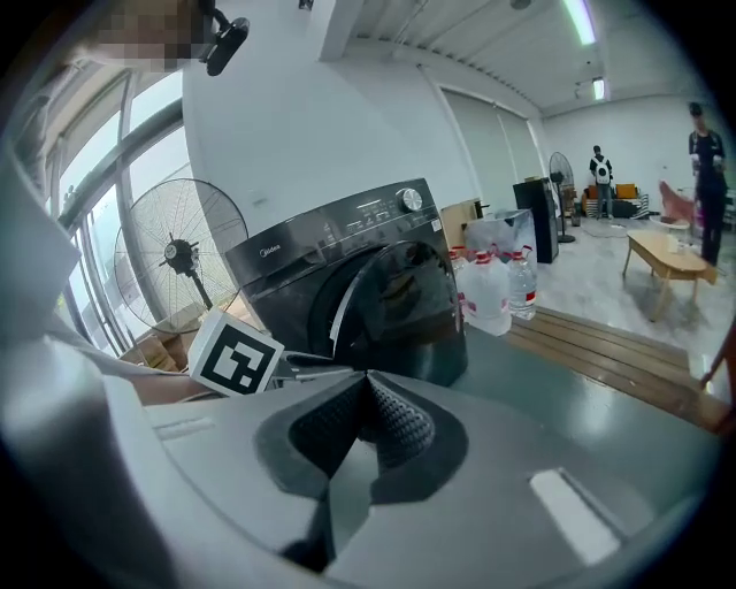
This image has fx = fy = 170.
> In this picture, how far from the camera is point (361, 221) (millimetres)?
Approx. 424 mm.
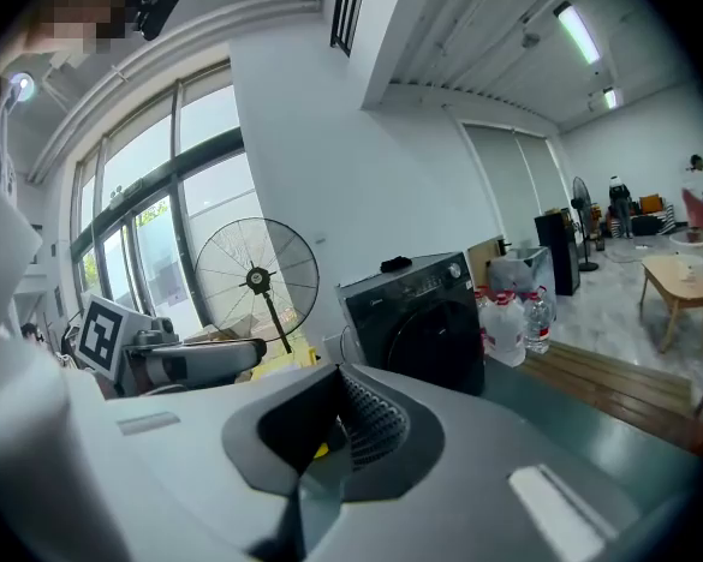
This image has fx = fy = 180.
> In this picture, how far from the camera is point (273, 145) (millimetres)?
Approx. 1299 mm.
